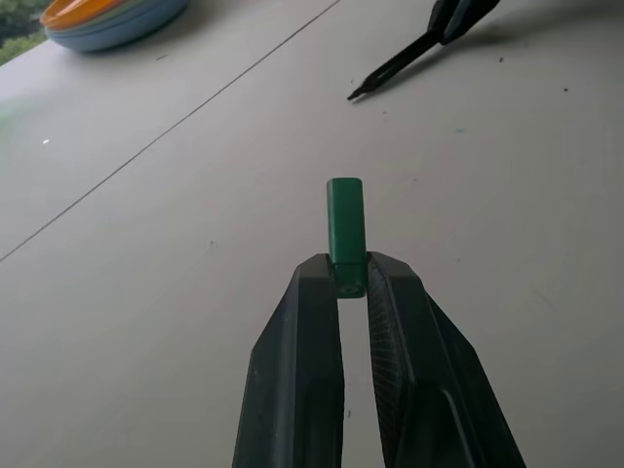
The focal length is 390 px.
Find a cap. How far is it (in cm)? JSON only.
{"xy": [346, 229], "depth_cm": 10.0}
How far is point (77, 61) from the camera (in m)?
0.42
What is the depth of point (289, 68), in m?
0.30
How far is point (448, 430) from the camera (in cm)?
5.8
